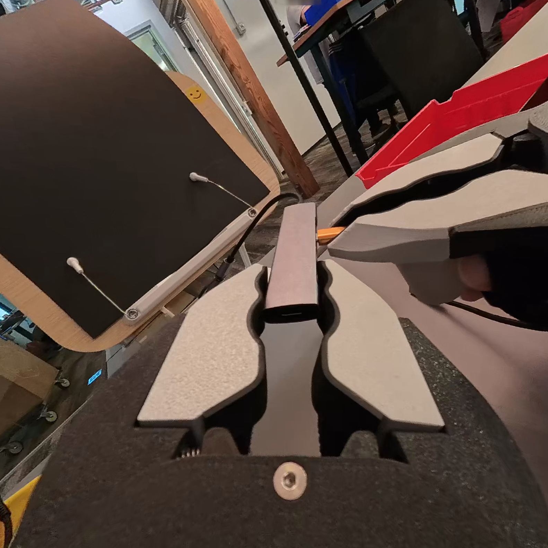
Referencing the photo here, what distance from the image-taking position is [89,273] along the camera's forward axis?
337 mm

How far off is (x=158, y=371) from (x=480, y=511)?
0.240 feet

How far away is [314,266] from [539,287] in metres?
0.093

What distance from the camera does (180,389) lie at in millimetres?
70

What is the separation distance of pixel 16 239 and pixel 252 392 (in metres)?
0.383

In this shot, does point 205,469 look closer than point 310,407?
Yes

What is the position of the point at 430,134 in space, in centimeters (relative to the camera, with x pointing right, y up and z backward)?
(25.1, 22.2, -43.5)

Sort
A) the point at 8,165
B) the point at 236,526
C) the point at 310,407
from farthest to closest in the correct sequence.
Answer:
the point at 8,165 > the point at 310,407 > the point at 236,526

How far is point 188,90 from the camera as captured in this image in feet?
1.320

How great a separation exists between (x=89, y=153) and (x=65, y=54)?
0.501 ft

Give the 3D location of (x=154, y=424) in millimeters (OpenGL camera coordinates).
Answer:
(-26, -33, -63)

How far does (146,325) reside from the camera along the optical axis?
3064mm

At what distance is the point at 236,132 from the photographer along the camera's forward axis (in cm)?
41.1

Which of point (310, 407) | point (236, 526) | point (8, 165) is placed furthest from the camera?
point (8, 165)

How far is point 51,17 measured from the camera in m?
0.425

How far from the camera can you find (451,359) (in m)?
0.219

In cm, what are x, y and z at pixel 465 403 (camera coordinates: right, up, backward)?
(4.6, -3.1, -6.3)

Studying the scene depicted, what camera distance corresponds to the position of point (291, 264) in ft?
0.406

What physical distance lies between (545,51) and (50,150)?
43.11 inches

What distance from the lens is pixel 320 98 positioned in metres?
5.037

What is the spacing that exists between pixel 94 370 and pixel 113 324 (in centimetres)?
329.5

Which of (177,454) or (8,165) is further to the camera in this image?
(8,165)

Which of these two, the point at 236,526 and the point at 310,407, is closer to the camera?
the point at 236,526
